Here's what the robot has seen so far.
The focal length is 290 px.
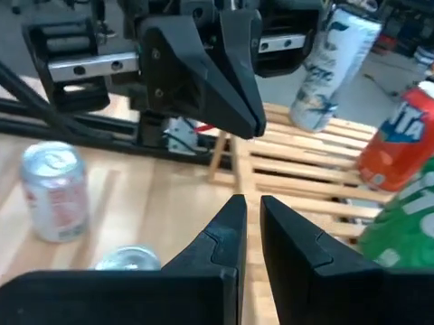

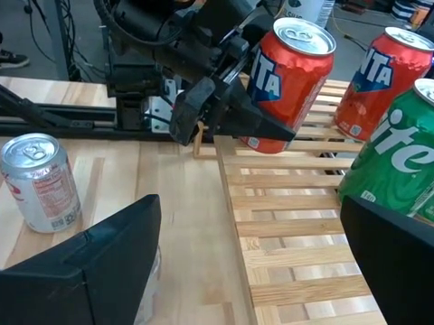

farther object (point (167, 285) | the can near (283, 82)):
point (167, 285)
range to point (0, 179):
0.439m
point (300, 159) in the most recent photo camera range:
0.314m
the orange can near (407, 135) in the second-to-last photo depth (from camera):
0.294m
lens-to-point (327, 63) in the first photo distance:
0.348m
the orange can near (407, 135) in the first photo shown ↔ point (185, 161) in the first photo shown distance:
0.362m
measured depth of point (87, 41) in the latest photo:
1.971m
